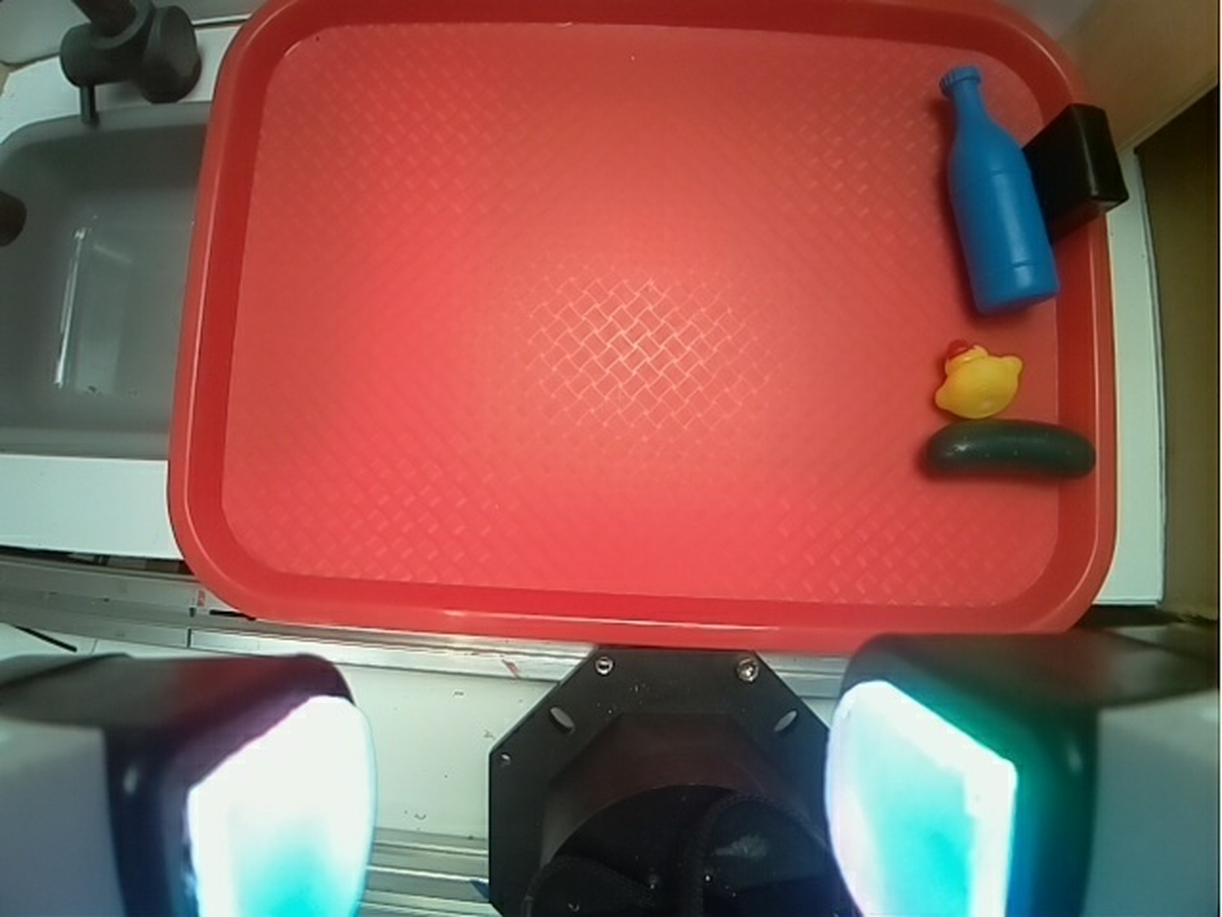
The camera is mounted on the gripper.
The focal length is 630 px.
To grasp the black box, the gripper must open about 1.3 in.
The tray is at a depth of 11.0 in.
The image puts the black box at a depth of 9.3 in.
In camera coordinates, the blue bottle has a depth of 10.0 in.
